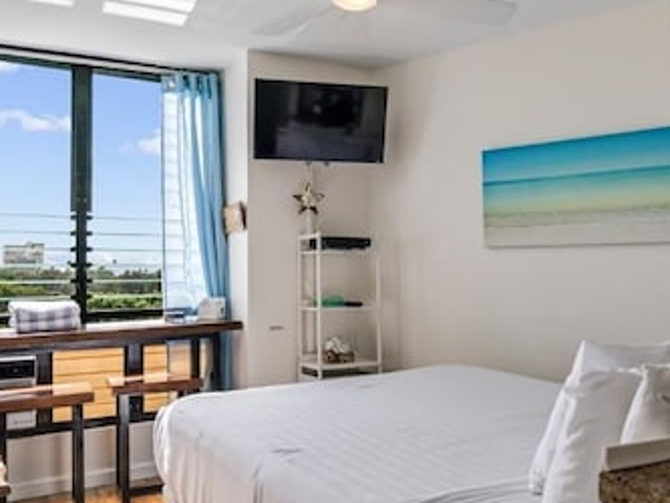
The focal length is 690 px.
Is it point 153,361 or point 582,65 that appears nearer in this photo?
point 582,65

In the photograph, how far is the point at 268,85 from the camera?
13.6 ft

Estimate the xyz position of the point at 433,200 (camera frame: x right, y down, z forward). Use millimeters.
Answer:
(625, -315, 4339)

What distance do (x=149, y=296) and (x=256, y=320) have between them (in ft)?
2.48

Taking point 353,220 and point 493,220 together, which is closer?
point 493,220

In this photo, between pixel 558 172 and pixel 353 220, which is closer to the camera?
pixel 558 172

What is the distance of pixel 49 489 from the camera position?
13.3 ft

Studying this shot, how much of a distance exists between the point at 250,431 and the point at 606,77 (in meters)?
2.48

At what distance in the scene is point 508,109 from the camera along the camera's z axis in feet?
12.9

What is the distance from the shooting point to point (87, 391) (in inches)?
146

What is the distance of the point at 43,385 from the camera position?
3902 mm

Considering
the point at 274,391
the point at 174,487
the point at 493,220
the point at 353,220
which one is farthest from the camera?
the point at 353,220

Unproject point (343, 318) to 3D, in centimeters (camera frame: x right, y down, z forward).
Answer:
(6, 46, 463)

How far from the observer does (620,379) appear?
1.35 metres

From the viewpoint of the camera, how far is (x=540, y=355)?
368cm

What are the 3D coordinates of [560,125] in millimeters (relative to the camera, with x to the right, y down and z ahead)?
(1203, -662, 3668)

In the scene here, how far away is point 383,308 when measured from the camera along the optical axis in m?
4.66

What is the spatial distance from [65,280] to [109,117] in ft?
3.51

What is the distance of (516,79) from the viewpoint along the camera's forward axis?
3897 millimetres

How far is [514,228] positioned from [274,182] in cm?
154

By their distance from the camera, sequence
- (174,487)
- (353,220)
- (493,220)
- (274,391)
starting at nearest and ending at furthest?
(174,487) → (274,391) → (493,220) → (353,220)

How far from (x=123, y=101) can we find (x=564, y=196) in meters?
2.82

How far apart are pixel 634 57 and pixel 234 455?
2659mm
